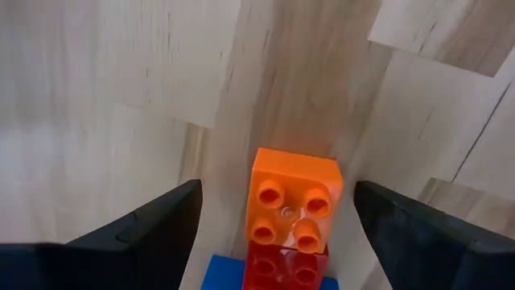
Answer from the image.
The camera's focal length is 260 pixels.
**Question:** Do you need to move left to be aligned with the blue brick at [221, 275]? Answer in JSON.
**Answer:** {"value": true}

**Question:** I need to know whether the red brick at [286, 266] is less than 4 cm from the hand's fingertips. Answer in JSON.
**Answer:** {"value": true}

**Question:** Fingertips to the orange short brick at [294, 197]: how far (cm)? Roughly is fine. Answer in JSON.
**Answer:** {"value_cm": 2}

